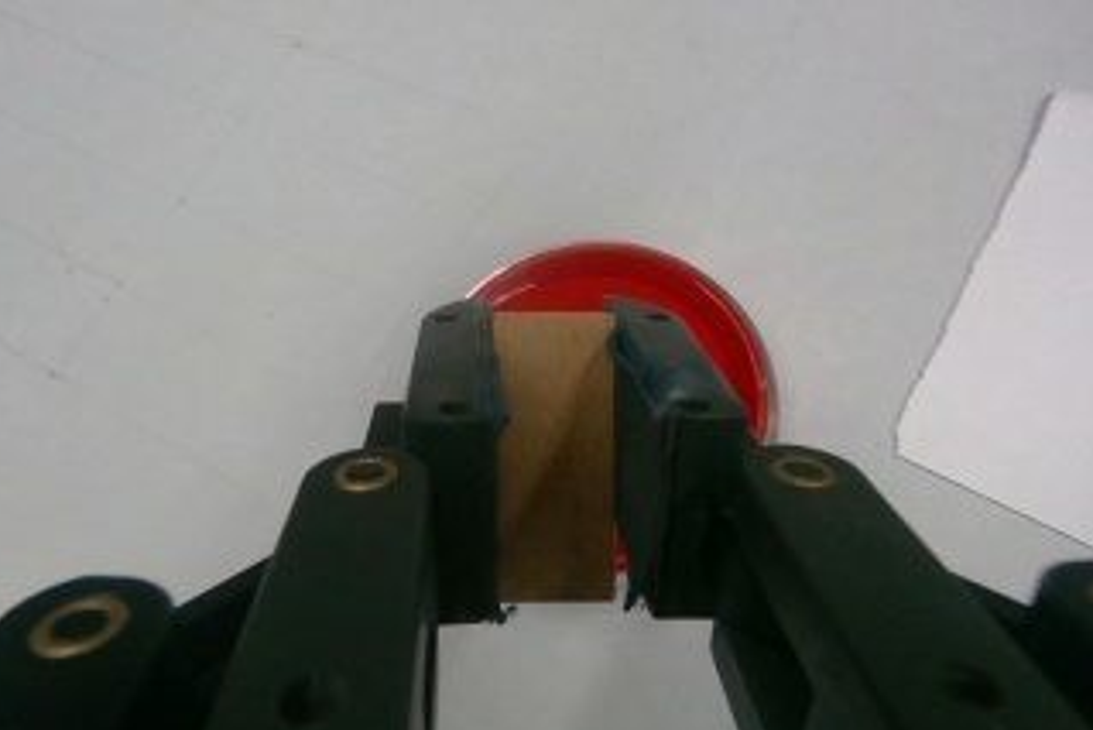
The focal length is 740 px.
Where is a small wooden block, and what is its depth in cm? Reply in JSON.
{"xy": [556, 454], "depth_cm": 9.8}
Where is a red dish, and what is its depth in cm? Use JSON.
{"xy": [714, 323], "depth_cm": 16.5}
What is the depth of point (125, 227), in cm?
21.1
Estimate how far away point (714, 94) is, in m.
0.197
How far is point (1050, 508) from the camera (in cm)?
15.6
